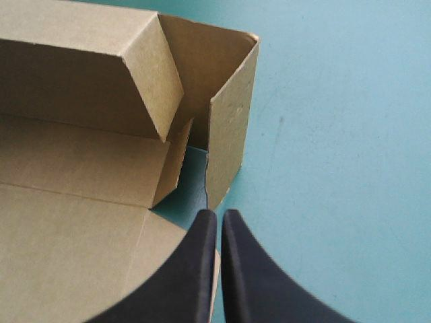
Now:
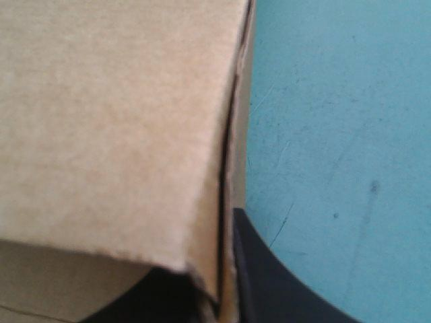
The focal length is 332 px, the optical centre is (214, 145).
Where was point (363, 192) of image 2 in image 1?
[276, 122]
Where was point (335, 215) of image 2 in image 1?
[262, 134]
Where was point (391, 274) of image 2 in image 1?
[291, 158]
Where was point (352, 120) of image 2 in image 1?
[269, 88]
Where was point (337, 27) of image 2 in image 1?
[260, 39]
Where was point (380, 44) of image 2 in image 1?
[283, 48]
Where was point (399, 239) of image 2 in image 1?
[294, 142]
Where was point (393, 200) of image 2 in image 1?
[291, 125]
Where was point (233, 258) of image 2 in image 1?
on the gripper
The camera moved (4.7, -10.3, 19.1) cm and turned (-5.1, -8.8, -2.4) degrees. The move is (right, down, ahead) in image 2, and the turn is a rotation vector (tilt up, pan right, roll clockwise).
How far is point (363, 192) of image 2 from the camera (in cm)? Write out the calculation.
Same point in image 1: (276, 122)
Lens distortion: small
Without the rotation = (276, 122) rotated by (5.1, 8.8, 2.4) degrees = (333, 94)
Parallax in y = 94 - 192 = -98 px
Pixels from centre = 94 - 145 = -51 px
Depth = (focal length × move down - pixels from centre × move ahead) / parallax = (332 × (-10.3) - (-51) × 19.1) / (-98) = (-3419.6 - (-974.1)) / (-98) = -2445.5 / (-98) = 25.0 cm
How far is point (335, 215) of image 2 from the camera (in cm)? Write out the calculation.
Same point in image 1: (262, 134)
Lens distortion: small
Without the rotation = (262, 134) rotated by (5.1, 8.8, 2.4) degrees = (317, 106)
Parallax in y = 106 - 215 = -109 px
Pixels from centre = 106 - 145 = -39 px
Depth = (focal length × move down - pixels from centre × move ahead) / parallax = (332 × (-10.3) - (-39) × 19.1) / (-109) = (-3419.6 - (-744.9)) / (-109) = -2674.7 / (-109) = 24.5 cm
